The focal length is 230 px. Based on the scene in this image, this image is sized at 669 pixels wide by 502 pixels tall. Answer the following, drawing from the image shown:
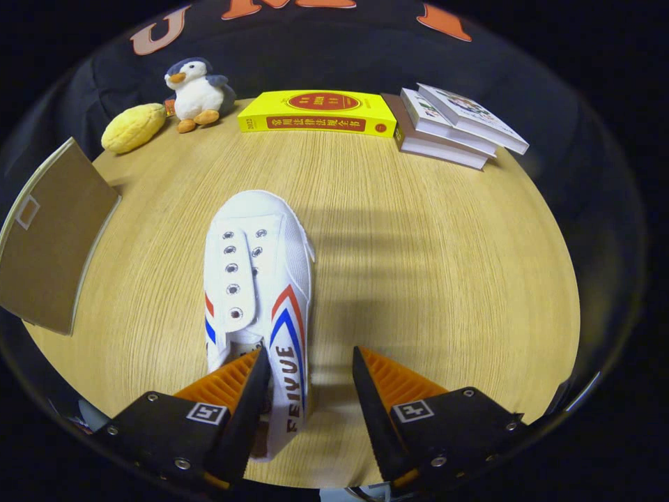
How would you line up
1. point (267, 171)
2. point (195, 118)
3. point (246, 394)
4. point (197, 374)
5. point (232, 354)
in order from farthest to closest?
point (195, 118), point (267, 171), point (197, 374), point (232, 354), point (246, 394)

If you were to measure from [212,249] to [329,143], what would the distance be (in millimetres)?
259

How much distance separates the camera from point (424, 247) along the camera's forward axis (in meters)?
0.223

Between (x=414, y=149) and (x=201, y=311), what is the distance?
0.365 metres

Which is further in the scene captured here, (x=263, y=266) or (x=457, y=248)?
(x=457, y=248)

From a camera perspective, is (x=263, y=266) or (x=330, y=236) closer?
(x=263, y=266)

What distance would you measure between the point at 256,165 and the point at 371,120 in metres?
0.197

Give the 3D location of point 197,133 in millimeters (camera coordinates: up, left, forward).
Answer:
(278, 264, 339)

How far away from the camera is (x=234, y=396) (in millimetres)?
78

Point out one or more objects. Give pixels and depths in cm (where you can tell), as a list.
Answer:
- thick yellow book (316, 113): 29.8 cm
- small penguin plush toy (198, 92)
- yellow lumpy plush toy (132, 127)
- small label (28, 212)

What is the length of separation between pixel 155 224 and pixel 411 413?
321 millimetres

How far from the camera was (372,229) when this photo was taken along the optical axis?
0.755 feet

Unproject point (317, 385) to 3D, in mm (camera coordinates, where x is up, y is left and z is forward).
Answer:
(-125, 11, 156)

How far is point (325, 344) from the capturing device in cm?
17.2

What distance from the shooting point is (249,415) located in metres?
0.073

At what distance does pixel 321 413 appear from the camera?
0.143 metres

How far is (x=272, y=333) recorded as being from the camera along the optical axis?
12.3 cm

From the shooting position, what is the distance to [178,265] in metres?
0.196
